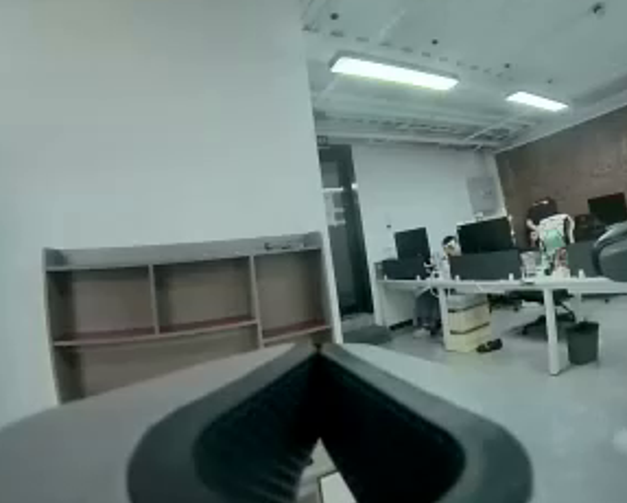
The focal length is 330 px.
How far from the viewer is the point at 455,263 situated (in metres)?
3.002

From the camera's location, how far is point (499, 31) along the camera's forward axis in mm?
2182

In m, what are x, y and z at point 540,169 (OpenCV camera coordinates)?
(3.568, -1.146, 4.439)

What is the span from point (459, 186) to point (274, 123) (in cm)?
434.0

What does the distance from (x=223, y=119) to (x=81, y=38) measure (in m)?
0.655

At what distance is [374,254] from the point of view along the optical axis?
413.2 cm

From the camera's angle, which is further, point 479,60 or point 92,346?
point 479,60

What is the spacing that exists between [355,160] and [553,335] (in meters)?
2.943

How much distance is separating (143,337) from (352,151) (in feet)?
12.116

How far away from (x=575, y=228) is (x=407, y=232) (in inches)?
75.75

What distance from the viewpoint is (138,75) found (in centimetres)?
101.0

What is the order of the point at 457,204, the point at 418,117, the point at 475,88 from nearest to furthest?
the point at 475,88 < the point at 418,117 < the point at 457,204

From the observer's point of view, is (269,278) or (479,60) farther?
(479,60)

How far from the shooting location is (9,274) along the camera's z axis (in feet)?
2.772

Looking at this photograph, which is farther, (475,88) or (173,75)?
(475,88)

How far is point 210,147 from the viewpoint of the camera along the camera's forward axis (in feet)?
3.665

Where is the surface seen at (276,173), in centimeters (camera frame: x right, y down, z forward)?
(-14.2, -29.2, 121.8)

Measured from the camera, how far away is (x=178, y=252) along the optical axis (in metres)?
1.060

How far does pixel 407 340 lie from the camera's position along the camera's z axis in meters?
3.864

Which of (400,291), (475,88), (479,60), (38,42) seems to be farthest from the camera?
(400,291)

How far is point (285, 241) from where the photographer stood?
1.182 meters

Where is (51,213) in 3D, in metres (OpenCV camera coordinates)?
(-0.850, -0.089, 0.901)

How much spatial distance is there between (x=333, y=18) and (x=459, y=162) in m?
3.662
